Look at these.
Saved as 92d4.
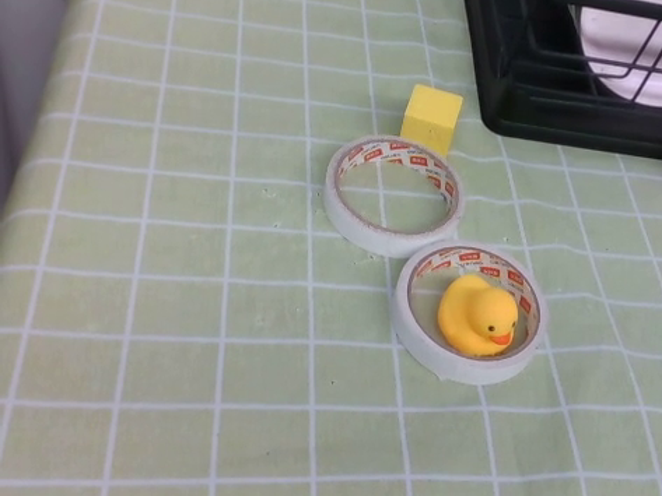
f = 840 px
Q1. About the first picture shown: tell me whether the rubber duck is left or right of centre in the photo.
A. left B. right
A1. B. right

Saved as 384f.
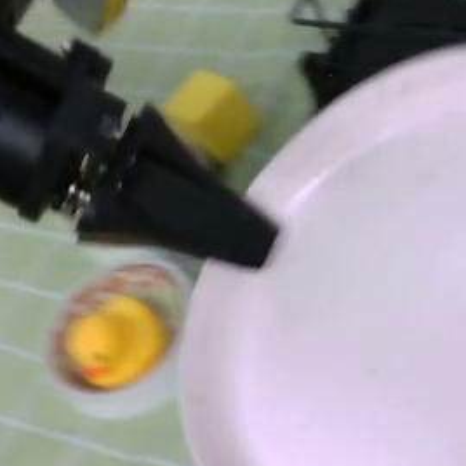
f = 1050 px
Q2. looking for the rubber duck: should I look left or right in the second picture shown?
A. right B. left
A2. B. left

